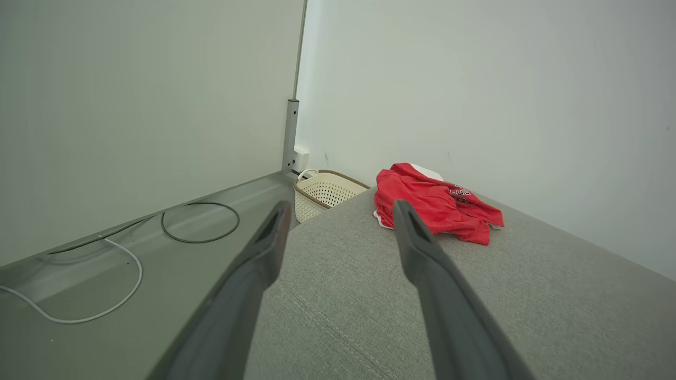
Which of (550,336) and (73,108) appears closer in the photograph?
(550,336)

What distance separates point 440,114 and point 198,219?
0.809 m

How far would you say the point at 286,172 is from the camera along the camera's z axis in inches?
42.42

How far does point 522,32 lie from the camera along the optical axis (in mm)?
583

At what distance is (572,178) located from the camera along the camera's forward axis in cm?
57.9

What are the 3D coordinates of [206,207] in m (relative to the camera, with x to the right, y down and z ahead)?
(-0.448, 0.092, 0.898)

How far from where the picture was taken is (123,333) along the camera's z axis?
0.486 meters

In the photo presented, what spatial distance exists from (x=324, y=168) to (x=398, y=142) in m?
0.330

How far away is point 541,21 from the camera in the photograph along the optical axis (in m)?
0.558

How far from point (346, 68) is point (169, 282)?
813mm

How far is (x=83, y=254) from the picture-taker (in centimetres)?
63.4

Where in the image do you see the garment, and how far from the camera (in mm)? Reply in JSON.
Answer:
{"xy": [435, 202], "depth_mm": 386}

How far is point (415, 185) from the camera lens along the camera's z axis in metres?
0.449

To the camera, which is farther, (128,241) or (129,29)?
(128,241)

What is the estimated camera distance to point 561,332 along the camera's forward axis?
253 millimetres

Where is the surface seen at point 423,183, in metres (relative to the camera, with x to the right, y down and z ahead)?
(0.154, 0.004, 0.450)

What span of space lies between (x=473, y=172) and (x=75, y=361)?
0.954 meters

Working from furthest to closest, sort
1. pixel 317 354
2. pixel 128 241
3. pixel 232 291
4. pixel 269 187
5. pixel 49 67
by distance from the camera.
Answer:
1. pixel 269 187
2. pixel 128 241
3. pixel 49 67
4. pixel 317 354
5. pixel 232 291
